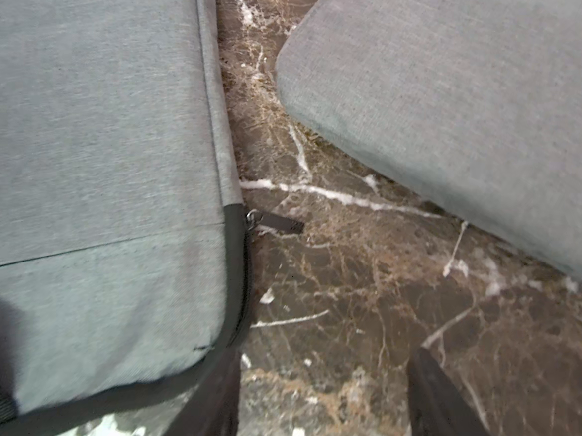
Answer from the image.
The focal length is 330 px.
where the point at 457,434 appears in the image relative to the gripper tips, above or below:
Below.
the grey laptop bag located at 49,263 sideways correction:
Left: 14 centimeters.
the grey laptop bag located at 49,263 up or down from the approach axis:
Down.
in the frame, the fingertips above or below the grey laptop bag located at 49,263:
Below.
